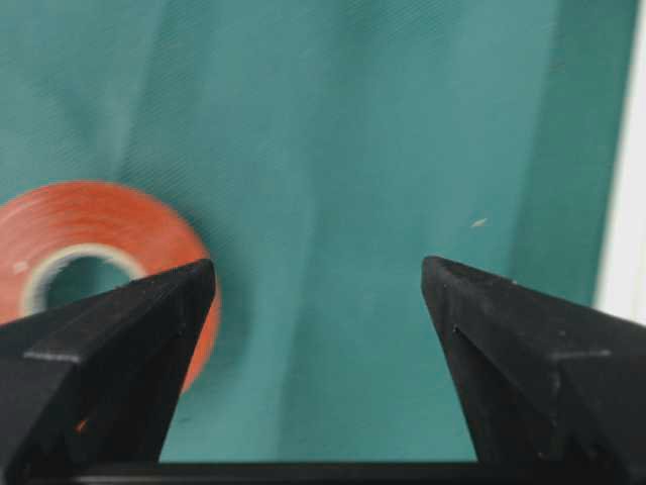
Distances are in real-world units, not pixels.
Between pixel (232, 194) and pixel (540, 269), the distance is 11.6 centimeters.
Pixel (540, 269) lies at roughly 24.3 centimeters from the camera.
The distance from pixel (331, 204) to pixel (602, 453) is 15.9 centimeters.
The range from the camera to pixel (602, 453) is 7.8 centimeters.
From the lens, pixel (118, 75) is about 21.7 centimeters away.
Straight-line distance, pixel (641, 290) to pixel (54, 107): 20.6 centimeters.
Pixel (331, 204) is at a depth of 22.9 centimeters.
